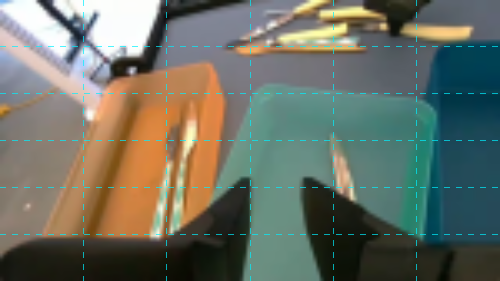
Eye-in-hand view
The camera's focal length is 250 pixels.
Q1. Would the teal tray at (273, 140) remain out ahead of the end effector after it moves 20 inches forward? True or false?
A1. false

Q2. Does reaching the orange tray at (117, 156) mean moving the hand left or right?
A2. left

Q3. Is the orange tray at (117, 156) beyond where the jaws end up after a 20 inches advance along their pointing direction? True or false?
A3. false

